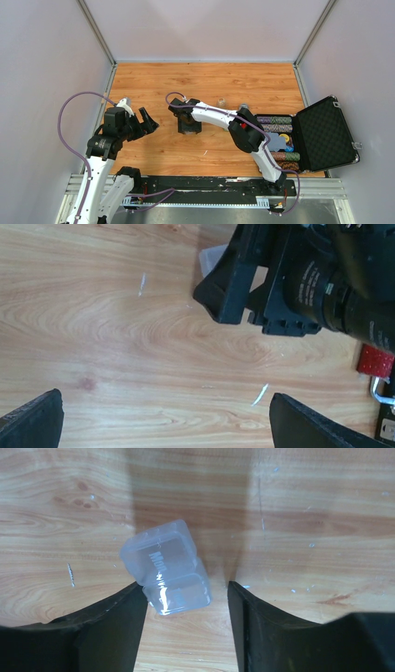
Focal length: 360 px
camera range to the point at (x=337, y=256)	200 mm
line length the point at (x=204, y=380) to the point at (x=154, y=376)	59 mm
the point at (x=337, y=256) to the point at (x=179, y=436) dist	249 mm
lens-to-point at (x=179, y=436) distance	377 mm
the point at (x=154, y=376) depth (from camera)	354 mm
